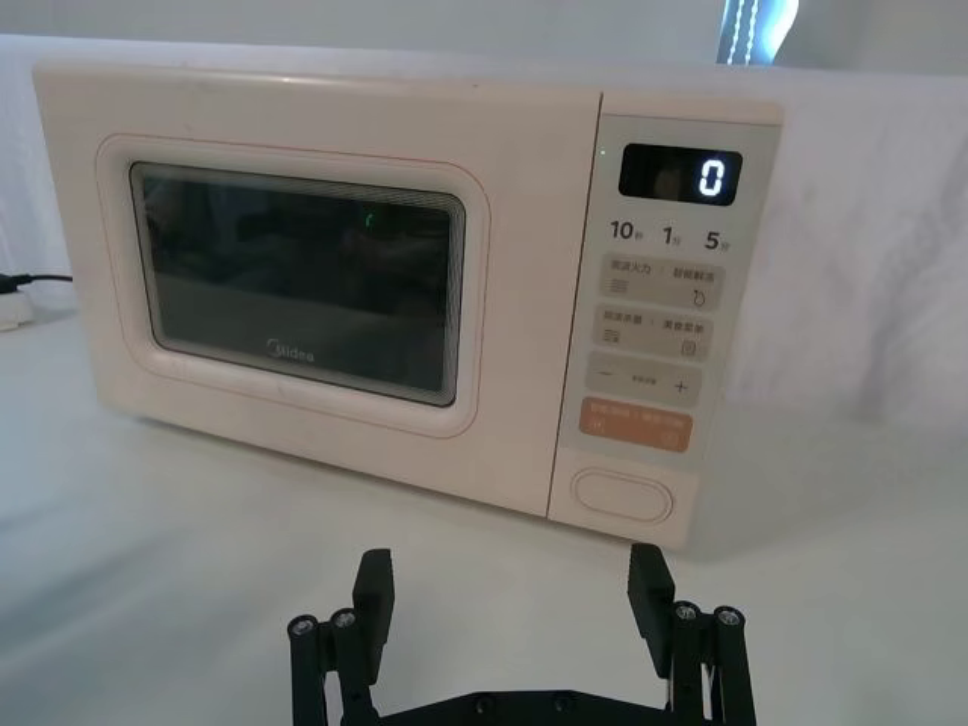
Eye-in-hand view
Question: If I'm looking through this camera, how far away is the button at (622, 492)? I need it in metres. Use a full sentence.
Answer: The button at (622, 492) appears at a camera distance of 0.338 m.

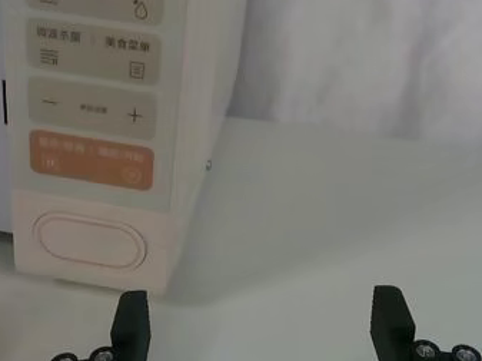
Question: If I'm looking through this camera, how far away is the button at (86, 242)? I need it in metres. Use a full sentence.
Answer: The button at (86, 242) appears at a camera distance of 0.280 m.

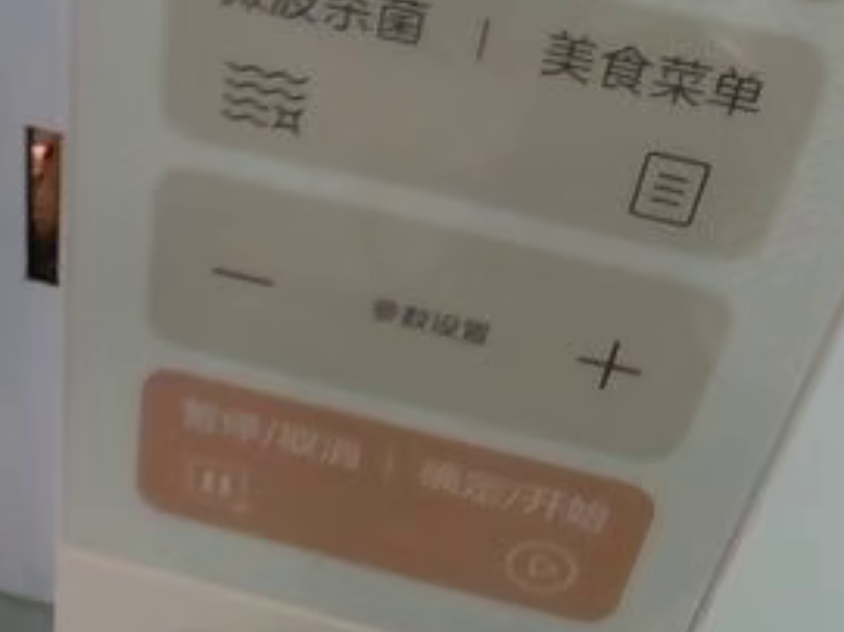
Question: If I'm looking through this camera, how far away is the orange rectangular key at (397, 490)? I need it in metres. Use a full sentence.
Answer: The orange rectangular key at (397, 490) appears at a camera distance of 0.140 m.

